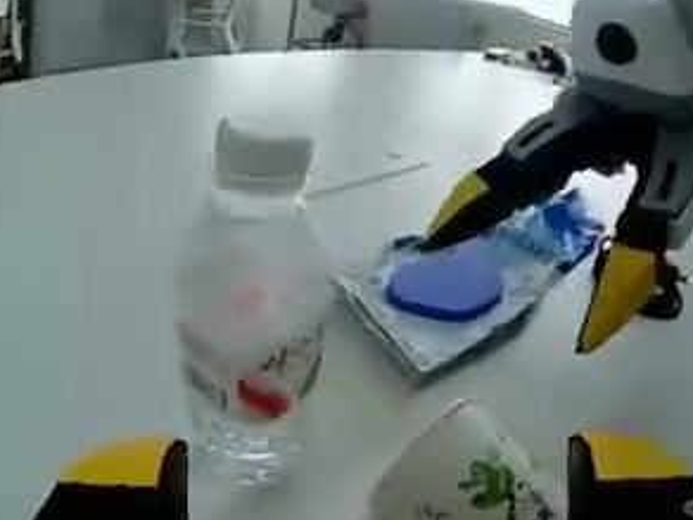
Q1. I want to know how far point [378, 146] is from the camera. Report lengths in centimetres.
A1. Estimated at 65.5 cm.

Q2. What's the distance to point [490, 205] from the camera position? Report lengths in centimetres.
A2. 25.6 cm or so.

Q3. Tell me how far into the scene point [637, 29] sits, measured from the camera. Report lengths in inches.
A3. Approximately 7.3 in.

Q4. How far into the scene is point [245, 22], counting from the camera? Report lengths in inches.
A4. Close to 140.1 in.

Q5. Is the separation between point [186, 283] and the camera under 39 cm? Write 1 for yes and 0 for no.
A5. 1

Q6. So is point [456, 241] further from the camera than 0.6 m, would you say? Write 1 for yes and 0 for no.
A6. 0

